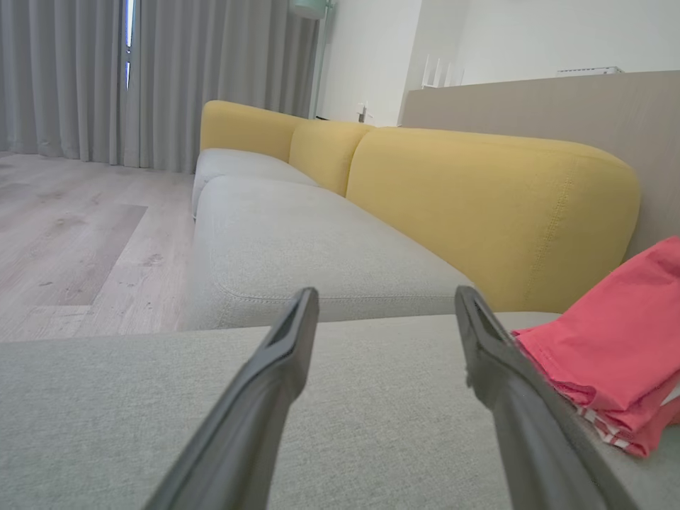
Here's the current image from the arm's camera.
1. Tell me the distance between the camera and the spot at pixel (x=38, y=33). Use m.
about 2.72 metres
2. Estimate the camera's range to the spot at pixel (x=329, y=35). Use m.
about 2.97 metres
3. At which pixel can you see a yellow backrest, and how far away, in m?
(x=496, y=198), 0.76 metres
